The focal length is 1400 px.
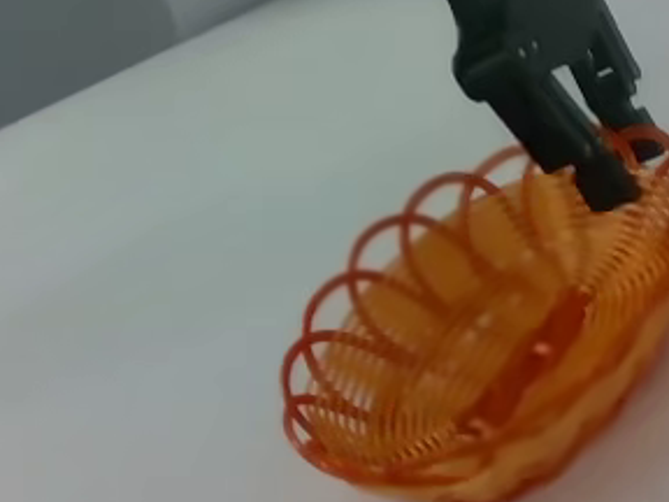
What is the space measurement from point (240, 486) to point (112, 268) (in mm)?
204

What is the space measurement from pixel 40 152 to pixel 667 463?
1.654 ft

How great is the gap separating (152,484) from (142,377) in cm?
7.3

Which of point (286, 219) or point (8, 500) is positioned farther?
point (286, 219)

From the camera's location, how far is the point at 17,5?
3.965ft

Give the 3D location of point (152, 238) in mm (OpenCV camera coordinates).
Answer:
(-89, -6, 690)

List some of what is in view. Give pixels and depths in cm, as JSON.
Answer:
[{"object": "basket", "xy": [502, 333], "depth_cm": 50.9}]

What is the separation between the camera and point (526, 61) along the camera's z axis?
433 millimetres

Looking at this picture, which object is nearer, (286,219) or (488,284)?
(488,284)

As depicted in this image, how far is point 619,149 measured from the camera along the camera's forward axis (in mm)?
486

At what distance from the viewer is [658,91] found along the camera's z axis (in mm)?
624

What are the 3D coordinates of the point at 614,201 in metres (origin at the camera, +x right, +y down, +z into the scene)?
(0.096, -0.017, 0.481)

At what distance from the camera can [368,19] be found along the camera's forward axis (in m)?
0.822

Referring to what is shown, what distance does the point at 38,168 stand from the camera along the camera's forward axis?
2.685 feet

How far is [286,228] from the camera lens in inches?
25.47

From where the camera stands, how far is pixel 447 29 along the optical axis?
2.514ft

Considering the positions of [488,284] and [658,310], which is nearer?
[658,310]

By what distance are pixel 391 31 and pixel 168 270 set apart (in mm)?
220
